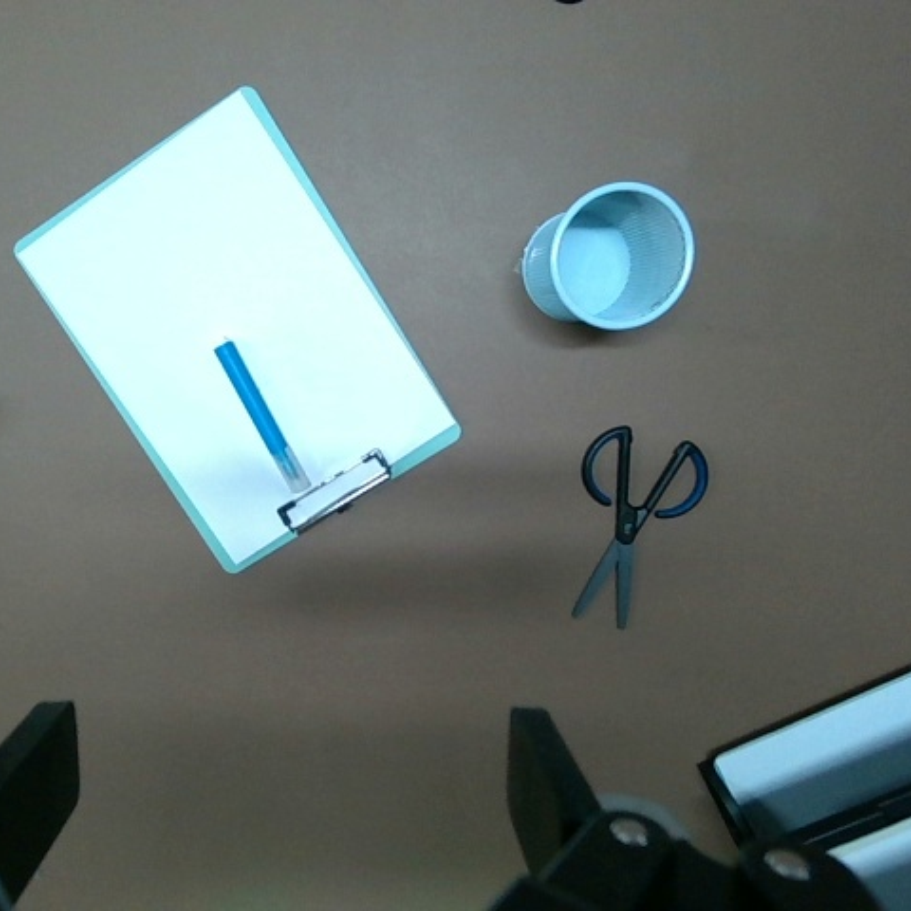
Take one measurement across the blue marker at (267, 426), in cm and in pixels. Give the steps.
Physical size ≈ 13.0 cm
Opposite edges: (222, 344), (302, 490)
Size in the image = √((302 − 222)² + (490 − 344)²) = 166 px
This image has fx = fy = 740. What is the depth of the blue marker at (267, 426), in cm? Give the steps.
Depth = focal length × physical size ÷ size in the image = 740 × 13.0 ÷ 166 = 58.0 cm
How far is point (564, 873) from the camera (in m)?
0.10
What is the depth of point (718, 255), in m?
0.55
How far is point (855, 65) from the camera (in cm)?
52.3
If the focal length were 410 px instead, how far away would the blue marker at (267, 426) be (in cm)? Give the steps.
Depth = focal length × physical size ÷ size in the image = 410 × 13.0 ÷ 166 = 32.1 cm
